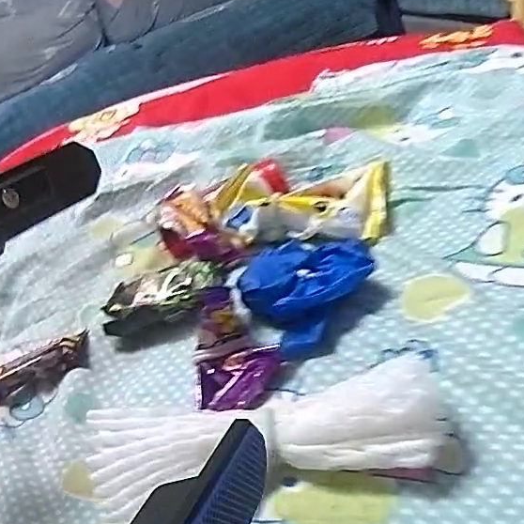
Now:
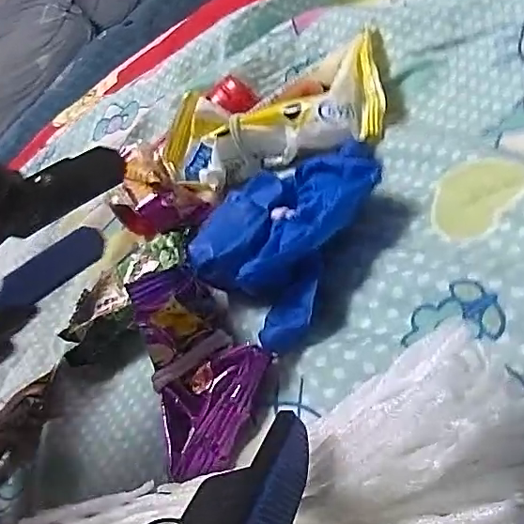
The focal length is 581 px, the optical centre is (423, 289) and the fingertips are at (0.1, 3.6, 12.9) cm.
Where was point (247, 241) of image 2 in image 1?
[281, 285]
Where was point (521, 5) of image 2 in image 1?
[491, 174]
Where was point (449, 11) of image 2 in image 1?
[441, 165]
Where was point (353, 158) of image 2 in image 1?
[358, 251]
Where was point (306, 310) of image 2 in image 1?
[314, 336]
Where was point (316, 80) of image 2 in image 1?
[338, 186]
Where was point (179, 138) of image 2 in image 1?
[228, 196]
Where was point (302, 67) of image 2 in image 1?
[326, 170]
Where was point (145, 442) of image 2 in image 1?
[166, 399]
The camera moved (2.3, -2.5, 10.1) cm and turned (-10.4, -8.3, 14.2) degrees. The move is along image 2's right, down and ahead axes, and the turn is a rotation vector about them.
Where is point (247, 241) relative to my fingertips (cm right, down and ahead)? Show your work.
Match in image 1: (281, 285)
Lens distortion: small
Without the rotation = (281, 285) rotated by (10.4, 8.3, -14.2) degrees = (356, 205)
Shift in x = 356 - 247 = 109 px
Pixels from centre = 356 - 423 = -67 px
Depth = (focal length * move right - pixels from centre * move ahead) / shift = (581 * 2.3 - (-67) * 10.1) / 109 = (1336.3 - (-676.7)) / 109 = 2013 / 109 = 18.5 cm
Right of the camera ~ -5.8 cm
Down from the camera ~ -1.6 cm
Offset = (right, down, depth) - fingertips = (-5.8, -1.6, 18.5) - (0.1, 3.6, 12.9) = (-5.9, -5.2, 5.6) cm
Between the fingers? no
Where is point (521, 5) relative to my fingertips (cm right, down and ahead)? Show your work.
Match in image 1: (491, 174)
Lens distortion: too large to triangulate
Depth ~ 22.9 cm
Right of the camera ~ 4.3 cm
Down from the camera ~ -12.4 cm
Offset = (right, down, depth) - fingertips = (4.3, -12.4, 22.9) - (0.1, 3.6, 12.9) = (4.2, -16.0, 10.0) cm
Between the fingers? no
